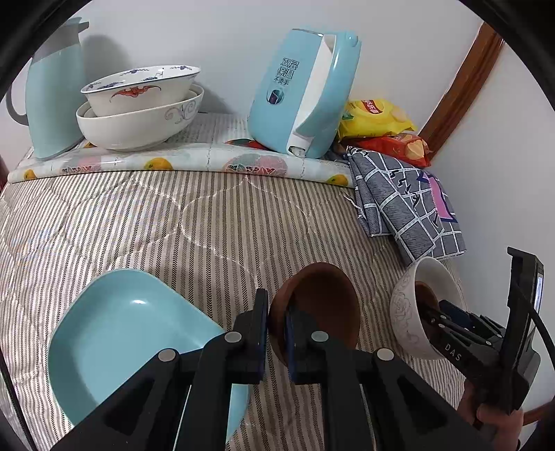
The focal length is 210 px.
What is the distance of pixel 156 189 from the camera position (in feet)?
0.712

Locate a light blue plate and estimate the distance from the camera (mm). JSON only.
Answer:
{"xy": [132, 330], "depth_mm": 130}

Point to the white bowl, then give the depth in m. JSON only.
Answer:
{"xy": [406, 312], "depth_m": 0.170}

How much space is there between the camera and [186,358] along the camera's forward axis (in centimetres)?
6.8

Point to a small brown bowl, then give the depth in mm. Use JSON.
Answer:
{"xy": [323, 305], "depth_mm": 137}

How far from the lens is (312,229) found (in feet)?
0.832

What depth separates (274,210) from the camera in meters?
0.250

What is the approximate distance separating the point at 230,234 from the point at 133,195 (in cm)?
12.7

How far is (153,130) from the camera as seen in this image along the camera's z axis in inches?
7.67

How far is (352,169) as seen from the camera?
284 millimetres

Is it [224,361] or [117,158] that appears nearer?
[224,361]

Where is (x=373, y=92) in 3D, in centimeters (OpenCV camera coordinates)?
(22.5, -33.9, 35.8)

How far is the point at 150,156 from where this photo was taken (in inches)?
8.38

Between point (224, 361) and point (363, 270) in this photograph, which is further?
point (363, 270)

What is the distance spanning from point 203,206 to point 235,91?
0.879 feet

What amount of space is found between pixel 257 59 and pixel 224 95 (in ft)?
0.313

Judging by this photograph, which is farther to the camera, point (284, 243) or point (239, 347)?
point (284, 243)

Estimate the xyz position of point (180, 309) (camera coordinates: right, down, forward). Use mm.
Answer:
(-64, 47, 131)

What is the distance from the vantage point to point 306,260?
22.4 cm

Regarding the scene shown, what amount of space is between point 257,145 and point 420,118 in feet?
1.593
